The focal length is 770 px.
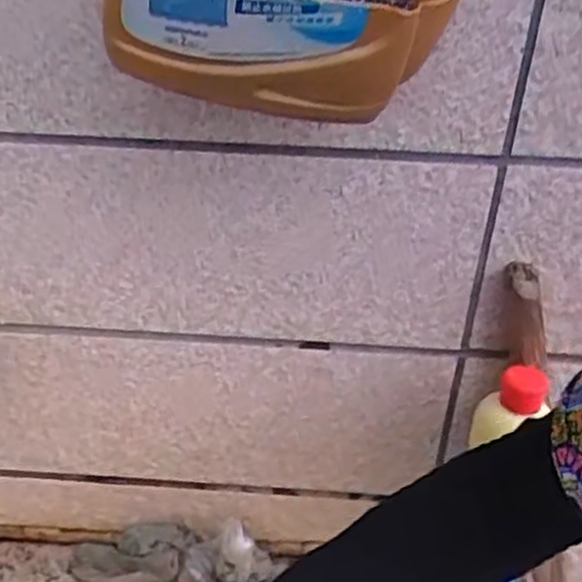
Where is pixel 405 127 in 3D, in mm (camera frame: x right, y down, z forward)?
(74, -106, 502)

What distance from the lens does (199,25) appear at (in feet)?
1.212

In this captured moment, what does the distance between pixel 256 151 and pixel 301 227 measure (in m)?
0.063

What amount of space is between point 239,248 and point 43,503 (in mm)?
323

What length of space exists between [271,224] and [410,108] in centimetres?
12.6

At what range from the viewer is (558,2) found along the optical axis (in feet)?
1.499

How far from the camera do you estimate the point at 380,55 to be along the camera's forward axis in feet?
1.262

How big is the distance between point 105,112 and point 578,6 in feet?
0.995

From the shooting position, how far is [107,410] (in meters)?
0.635

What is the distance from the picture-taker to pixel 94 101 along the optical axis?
511 millimetres

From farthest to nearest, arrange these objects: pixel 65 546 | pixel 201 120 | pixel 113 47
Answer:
pixel 65 546, pixel 201 120, pixel 113 47

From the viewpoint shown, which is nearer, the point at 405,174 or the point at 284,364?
the point at 405,174

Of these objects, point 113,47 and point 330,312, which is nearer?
point 113,47

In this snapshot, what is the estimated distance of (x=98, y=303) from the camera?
58.2 cm

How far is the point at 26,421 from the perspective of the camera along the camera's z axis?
0.641 meters

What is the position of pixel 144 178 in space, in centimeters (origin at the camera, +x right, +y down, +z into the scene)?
(-10.4, -7.9, 53.3)

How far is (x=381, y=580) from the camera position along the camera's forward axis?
0.439 metres

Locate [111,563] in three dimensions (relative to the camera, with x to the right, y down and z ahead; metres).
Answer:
(-0.159, 0.240, 0.672)

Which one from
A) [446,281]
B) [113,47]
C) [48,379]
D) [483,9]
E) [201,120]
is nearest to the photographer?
[113,47]

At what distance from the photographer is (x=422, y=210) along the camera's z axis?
0.531 meters

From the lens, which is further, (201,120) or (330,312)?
(330,312)

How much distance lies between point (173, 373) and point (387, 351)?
17.0cm

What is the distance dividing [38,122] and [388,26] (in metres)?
0.263
